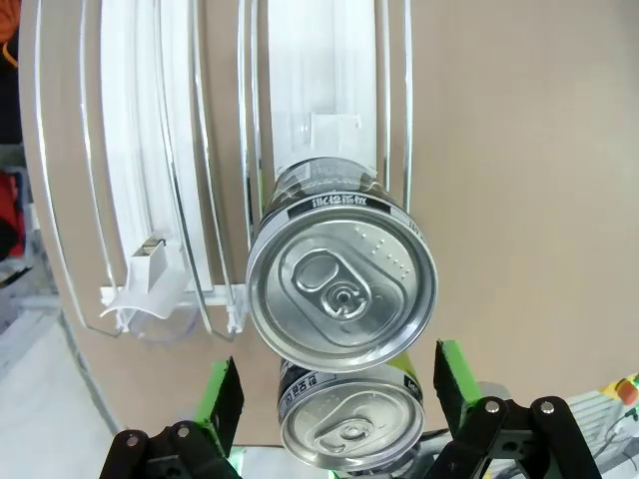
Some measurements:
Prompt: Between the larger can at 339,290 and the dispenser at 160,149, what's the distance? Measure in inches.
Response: 7.2 inches.

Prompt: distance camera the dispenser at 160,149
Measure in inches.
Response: 8.7 inches.

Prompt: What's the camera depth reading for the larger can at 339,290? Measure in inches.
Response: 3.9 inches.

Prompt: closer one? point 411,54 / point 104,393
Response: Point 411,54.

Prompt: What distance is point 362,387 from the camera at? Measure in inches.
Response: 4.5 inches.

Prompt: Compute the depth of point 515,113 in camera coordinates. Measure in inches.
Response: 8.7 inches.

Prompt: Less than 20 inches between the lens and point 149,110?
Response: Yes.

